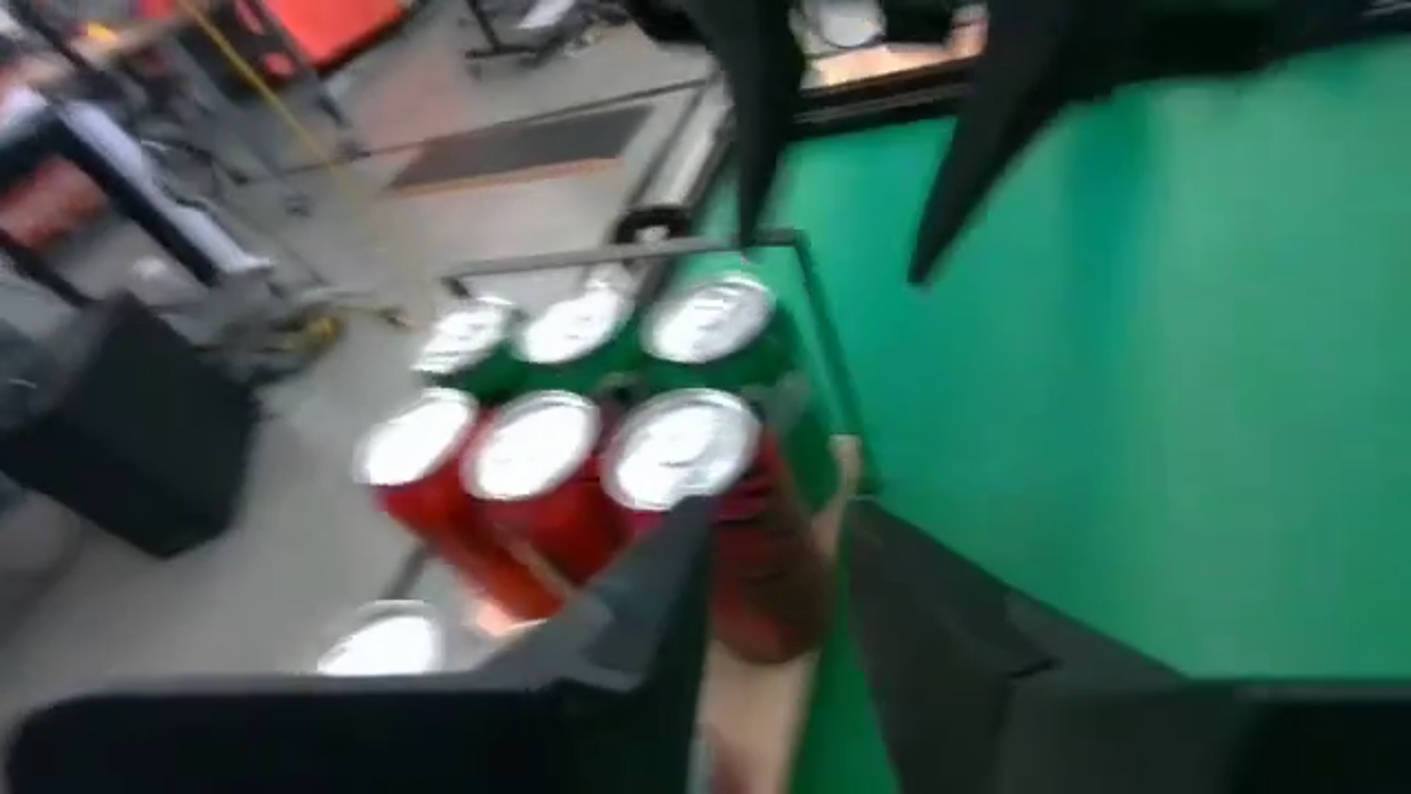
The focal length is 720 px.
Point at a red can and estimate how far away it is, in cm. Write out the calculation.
Position in the image: (532, 481)
Edges: (492, 531), (595, 459)
Span in pixels = sqrt((595 - 492)^2 + (531 - 459)^2) = 126 px
True span: about 4.9 cm
Depth = focal length * true span / span in pixels = 720 * 4.9 / 126 = 28.0 cm
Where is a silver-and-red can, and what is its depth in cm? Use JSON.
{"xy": [693, 448], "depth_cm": 24.8}
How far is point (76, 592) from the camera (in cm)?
212.5
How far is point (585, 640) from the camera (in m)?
0.063
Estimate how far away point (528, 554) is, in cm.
28.1
